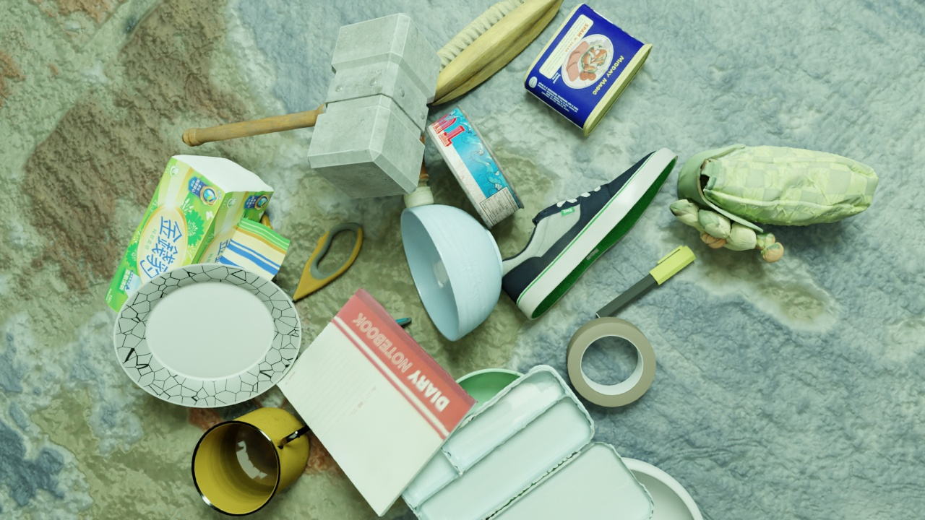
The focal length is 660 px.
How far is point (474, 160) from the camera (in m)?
0.689
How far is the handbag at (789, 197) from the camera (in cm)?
68.3
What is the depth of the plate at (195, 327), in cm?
72.2
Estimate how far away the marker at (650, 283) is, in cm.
73.8
